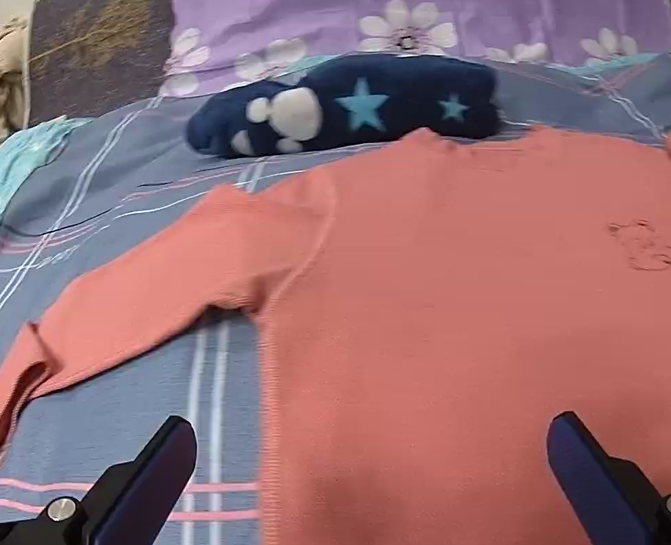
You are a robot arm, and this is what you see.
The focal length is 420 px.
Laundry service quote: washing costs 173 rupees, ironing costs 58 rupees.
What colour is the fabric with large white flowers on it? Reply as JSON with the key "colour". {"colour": "purple"}
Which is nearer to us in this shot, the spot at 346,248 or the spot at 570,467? the spot at 570,467
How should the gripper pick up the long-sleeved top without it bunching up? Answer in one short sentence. Pinch it gently by an edge or shoulder and lift it slowly.
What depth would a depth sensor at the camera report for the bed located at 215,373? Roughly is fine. 9 inches
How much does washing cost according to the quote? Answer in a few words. 173 rupees
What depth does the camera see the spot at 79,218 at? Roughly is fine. 19 inches
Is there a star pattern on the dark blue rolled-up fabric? Yes, there are stars on it.
